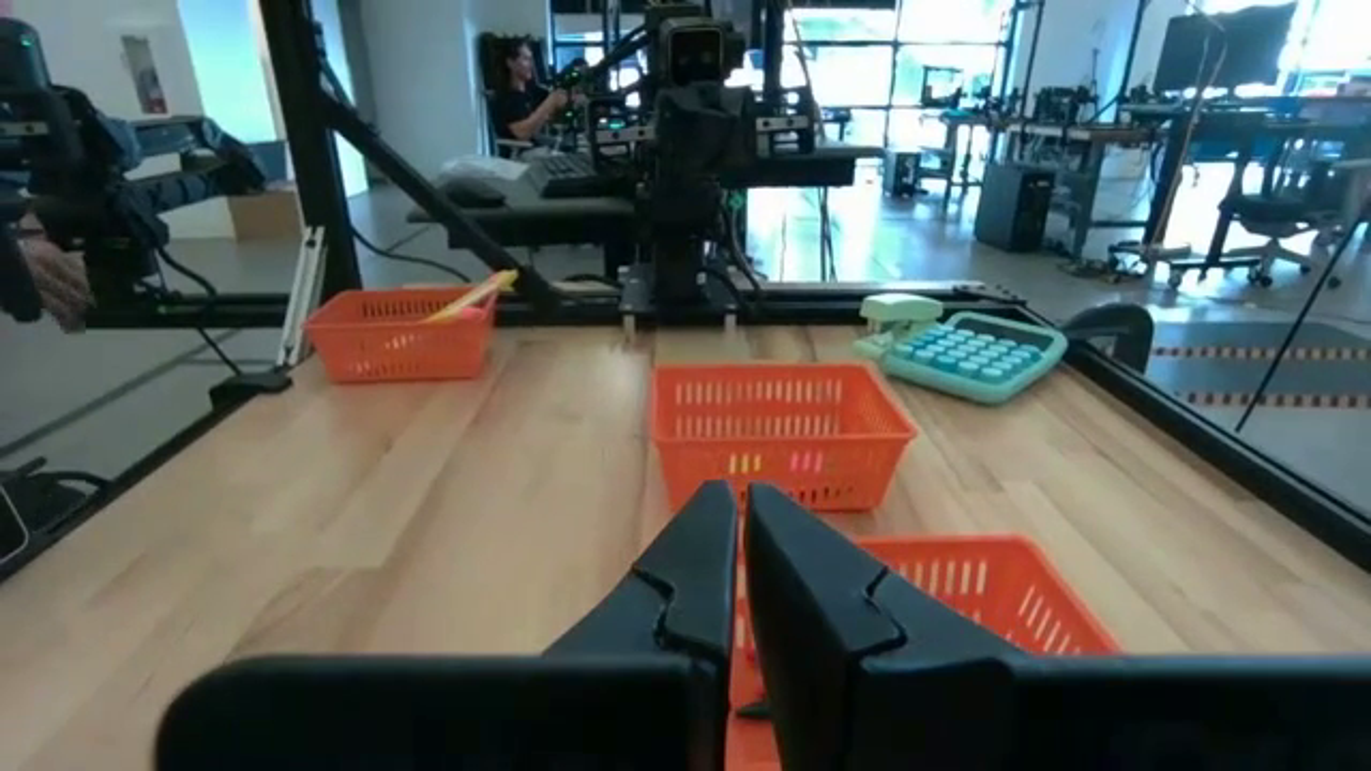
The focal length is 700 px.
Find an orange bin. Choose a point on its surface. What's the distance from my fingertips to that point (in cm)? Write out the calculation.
Where the fingertips would meet: pixel (749, 511), depth ≈ 10.9 cm
Orange bin: pixel (378, 343), depth ≈ 59.1 cm
Forward = object depth - fingertip depth = 59.1 - 10.9 = 48.2 cm
Right of the fingertips ≈ -26.7 cm
Down from the fingertips ≈ -5.9 cm
Straight-line distance = √(forward² + right² + down²) = √(48.2² + (-26.7)² + (-5.9)²) = 55.4 cm
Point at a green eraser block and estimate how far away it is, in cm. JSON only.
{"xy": [892, 307], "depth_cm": 65.6}
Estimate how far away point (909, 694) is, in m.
0.054
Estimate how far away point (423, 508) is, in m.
0.421
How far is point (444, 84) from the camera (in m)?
4.244
